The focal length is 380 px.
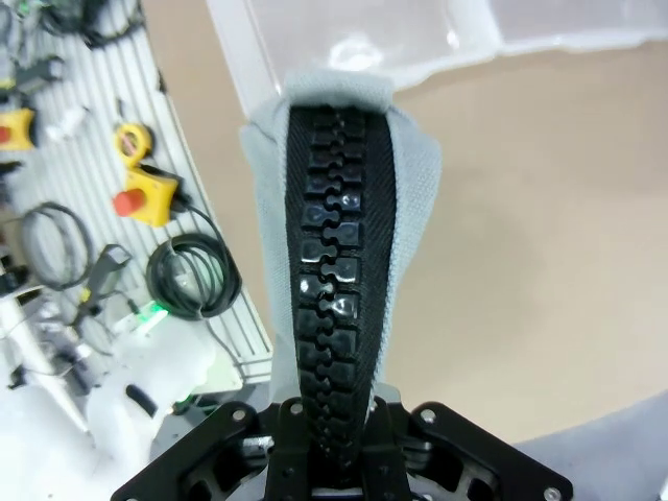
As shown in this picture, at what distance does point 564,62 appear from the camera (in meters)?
0.295

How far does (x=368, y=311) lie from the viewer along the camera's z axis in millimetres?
87

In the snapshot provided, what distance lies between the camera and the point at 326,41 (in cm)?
32.9

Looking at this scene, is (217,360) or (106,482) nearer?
(106,482)

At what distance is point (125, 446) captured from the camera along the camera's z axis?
39.7cm

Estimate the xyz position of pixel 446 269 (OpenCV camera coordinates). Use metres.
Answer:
(0.120, 0.013, 0.398)

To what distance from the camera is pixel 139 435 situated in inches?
16.57

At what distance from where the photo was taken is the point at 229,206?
41.2cm

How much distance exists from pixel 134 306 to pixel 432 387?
1.629ft

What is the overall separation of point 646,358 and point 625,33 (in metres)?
0.425

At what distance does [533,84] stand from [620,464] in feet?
8.147

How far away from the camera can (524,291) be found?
39.2 centimetres

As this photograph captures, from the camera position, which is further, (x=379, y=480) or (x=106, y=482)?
(x=106, y=482)

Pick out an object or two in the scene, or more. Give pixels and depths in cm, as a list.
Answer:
- pouch (339, 261): 8.3 cm

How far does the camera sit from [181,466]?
0.087 meters

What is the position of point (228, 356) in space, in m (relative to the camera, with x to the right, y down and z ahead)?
(-0.190, 0.176, 0.644)

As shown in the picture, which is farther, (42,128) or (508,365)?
(42,128)

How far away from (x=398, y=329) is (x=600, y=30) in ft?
1.345
